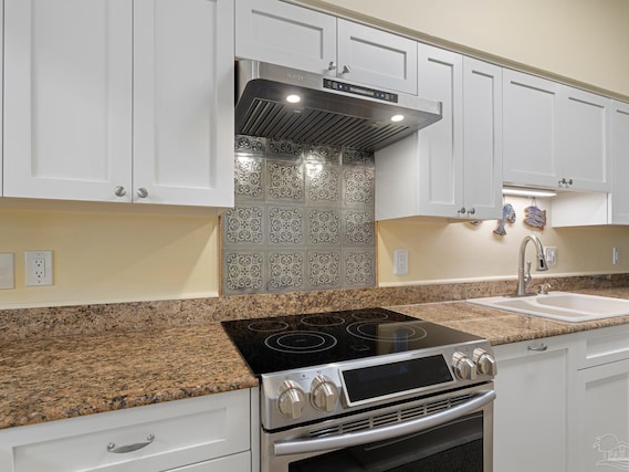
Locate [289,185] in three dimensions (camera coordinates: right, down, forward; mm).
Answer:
(-123, -242, 1573)

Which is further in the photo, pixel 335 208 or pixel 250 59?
pixel 335 208

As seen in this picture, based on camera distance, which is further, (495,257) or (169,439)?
(495,257)

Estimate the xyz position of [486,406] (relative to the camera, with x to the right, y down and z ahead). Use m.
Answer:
(0.58, 0.57, 1.14)

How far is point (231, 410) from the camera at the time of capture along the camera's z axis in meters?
0.84

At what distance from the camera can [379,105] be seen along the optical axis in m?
1.21

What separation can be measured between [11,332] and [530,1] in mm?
2972

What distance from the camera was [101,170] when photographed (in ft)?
3.25

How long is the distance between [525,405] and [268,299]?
3.59ft

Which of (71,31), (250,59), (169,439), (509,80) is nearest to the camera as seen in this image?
(169,439)

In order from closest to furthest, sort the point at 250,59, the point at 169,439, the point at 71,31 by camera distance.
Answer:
1. the point at 169,439
2. the point at 71,31
3. the point at 250,59

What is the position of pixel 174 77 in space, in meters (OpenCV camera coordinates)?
(-0.46, -0.52, 1.07)

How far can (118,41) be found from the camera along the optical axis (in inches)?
39.5

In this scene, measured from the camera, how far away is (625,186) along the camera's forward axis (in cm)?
213

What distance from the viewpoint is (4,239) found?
3.70 ft

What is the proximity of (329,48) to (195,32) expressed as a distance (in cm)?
50

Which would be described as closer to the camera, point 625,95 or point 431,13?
point 431,13

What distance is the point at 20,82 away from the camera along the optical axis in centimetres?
89

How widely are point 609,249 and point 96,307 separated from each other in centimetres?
336

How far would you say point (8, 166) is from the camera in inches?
34.8

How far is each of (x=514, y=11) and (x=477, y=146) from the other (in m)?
0.92

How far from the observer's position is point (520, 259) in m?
2.02

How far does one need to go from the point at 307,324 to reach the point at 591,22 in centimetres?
262
